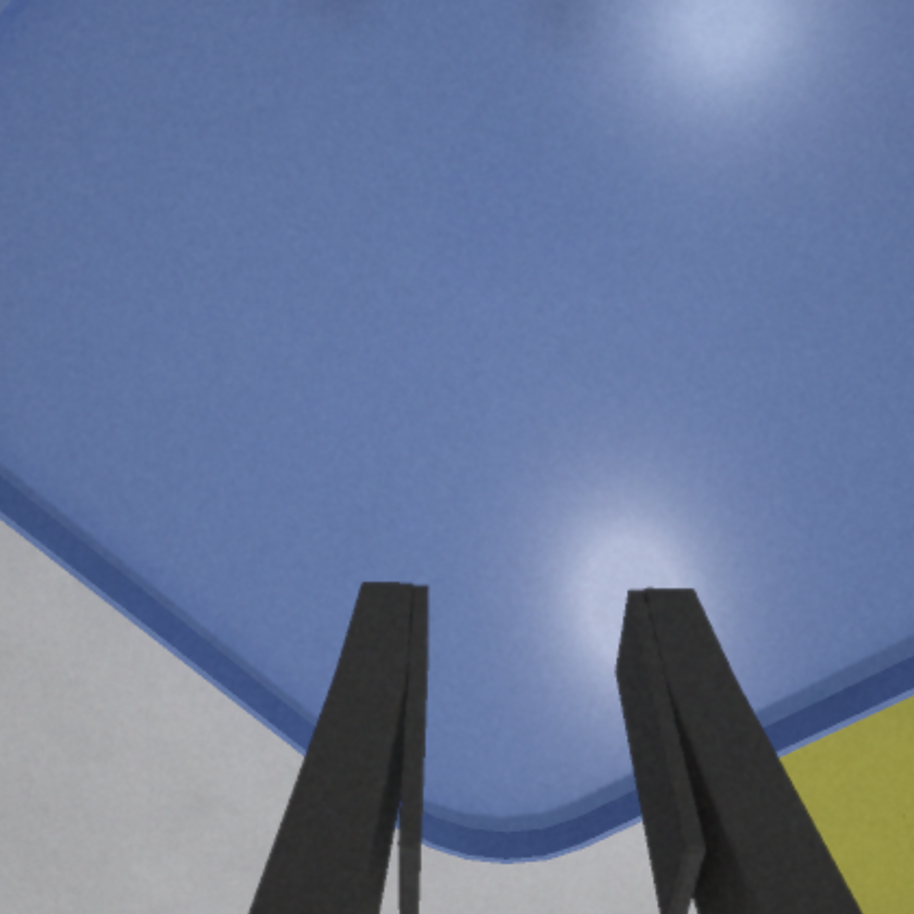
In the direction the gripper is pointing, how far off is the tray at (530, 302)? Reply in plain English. It's 87 millimeters.
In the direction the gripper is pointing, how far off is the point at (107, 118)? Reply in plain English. It's 95 millimeters.
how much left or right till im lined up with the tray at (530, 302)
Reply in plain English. 6 millimeters right, roughly.
